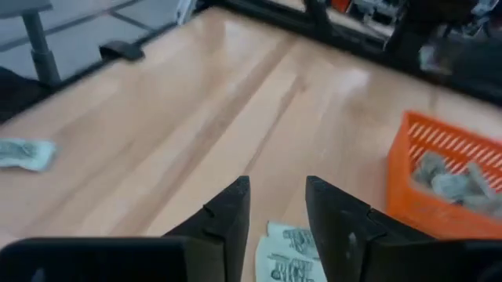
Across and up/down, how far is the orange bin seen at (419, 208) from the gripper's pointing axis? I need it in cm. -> It's 12.7 centimetres right and 6.9 centimetres down in the gripper's frame.
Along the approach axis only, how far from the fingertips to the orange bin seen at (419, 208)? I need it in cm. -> 8.1 centimetres from the fingertips.
